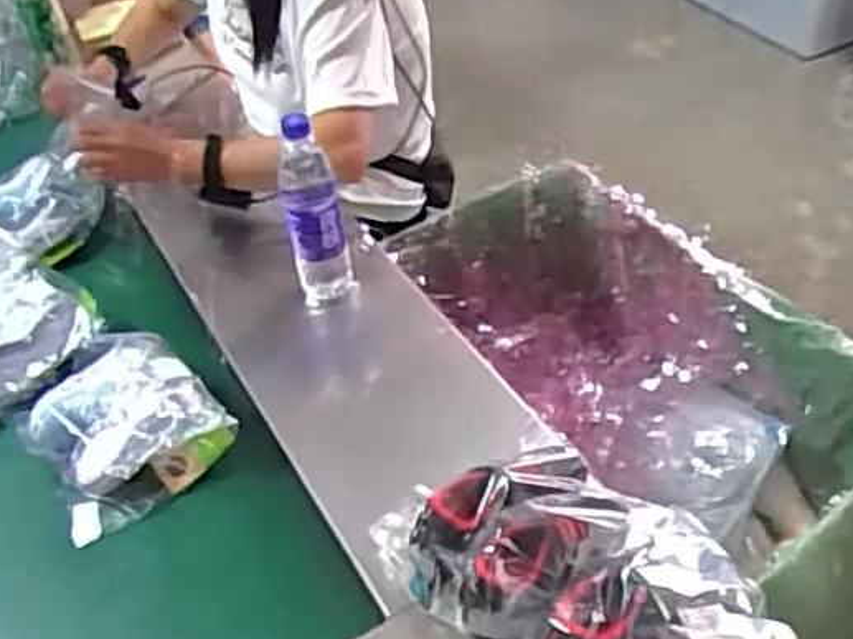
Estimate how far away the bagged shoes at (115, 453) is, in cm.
103.4
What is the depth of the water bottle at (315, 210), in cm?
109.3
